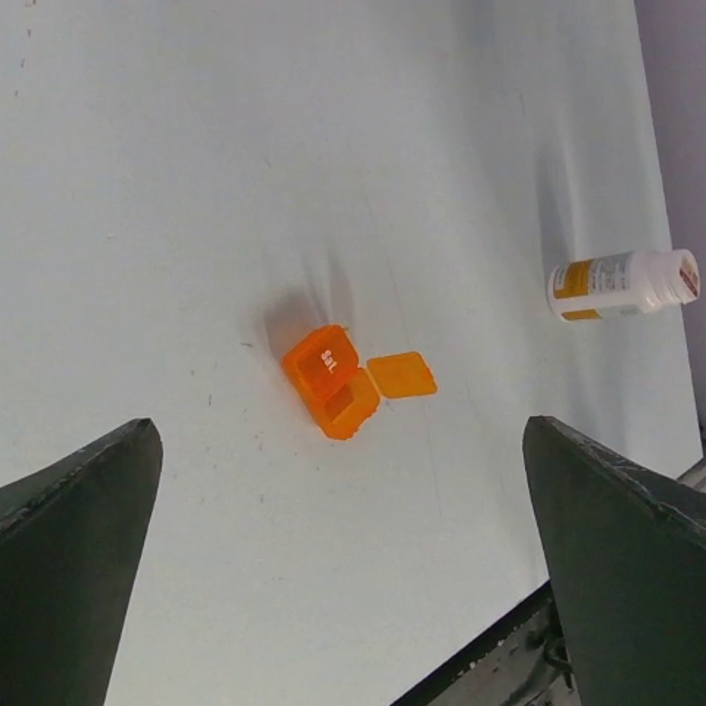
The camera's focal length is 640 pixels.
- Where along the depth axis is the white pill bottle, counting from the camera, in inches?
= 19.2
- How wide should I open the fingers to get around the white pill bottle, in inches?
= 1.9
